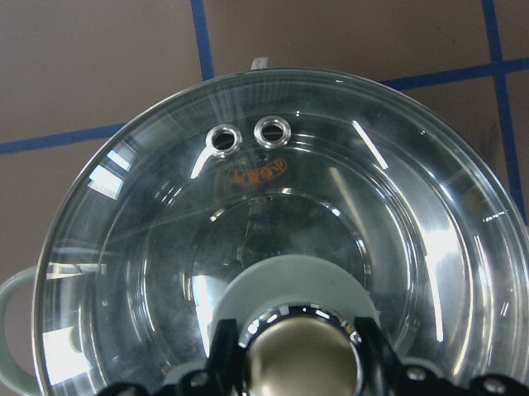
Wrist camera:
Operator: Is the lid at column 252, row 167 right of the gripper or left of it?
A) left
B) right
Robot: A
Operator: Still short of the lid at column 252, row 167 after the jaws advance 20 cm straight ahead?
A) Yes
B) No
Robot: B
